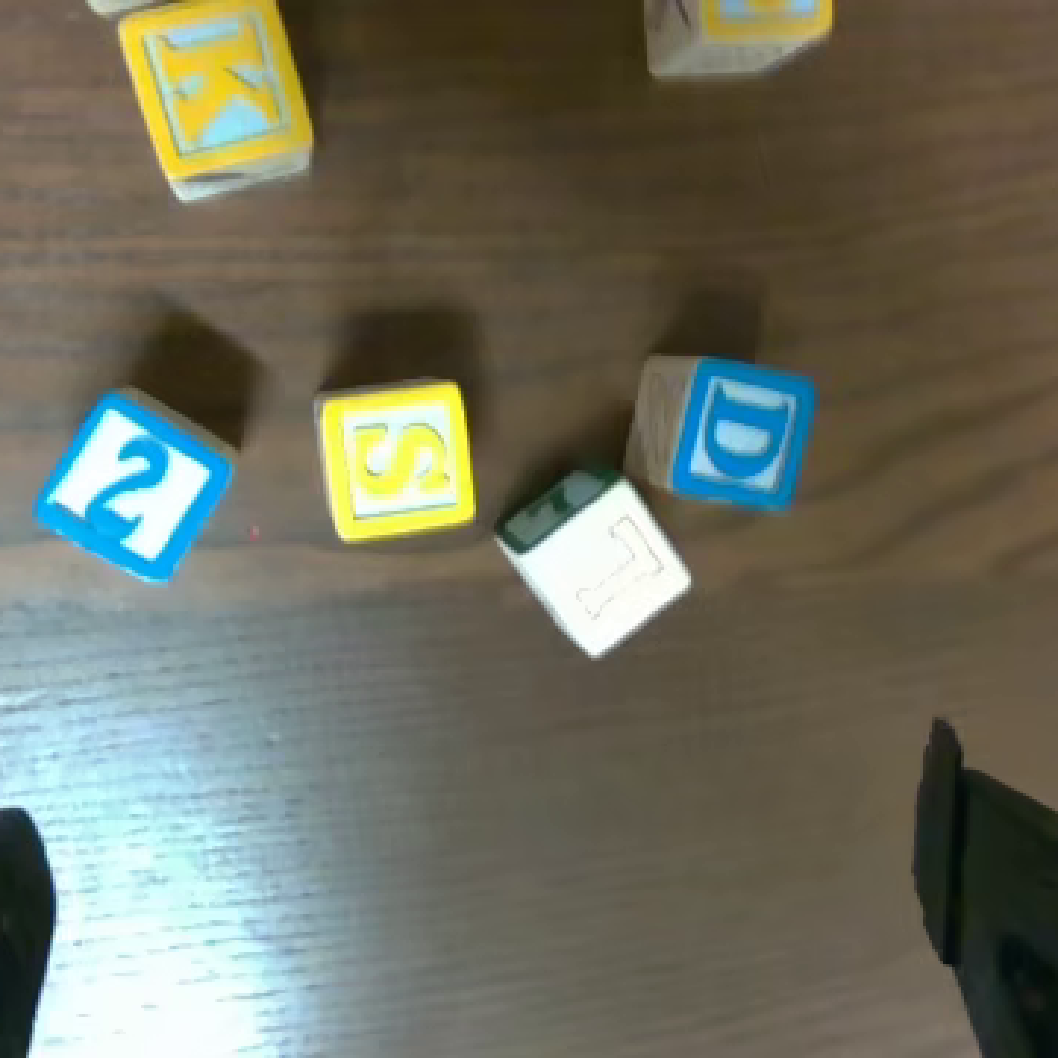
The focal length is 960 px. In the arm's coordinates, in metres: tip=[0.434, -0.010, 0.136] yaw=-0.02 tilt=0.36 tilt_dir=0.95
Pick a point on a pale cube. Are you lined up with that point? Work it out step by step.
Pale cube: at (598, 565)
Going straight down, the gripper lands at: (345, 592)
Gap right in the image ≈ 0.053 m
Gap up in the image ≈ 0.010 m
Image right, in the arm's axes = (cos(yaw), sin(yaw)) = (cos(-0.02), sin(-0.02)) = (1.000, -0.020)
Image up, in the arm's axes = (-sin(yaw), cos(yaw)) = (0.020, 1.000)
Move = gap right * image right + gap up * image up = 0.053 * (1.000, -0.020) + 0.010 * (0.020, 1.000) = (0.053, 0.009) m
Goal = tip + move = (0.434, -0.010) + (0.053, 0.009) = (0.487, -0.001) m
Length of the move = sqrt(0.053^2 + 0.009^2) = 0.054 m
Lined up (within 0.02 m)? 0.054 >= 0.02, so no
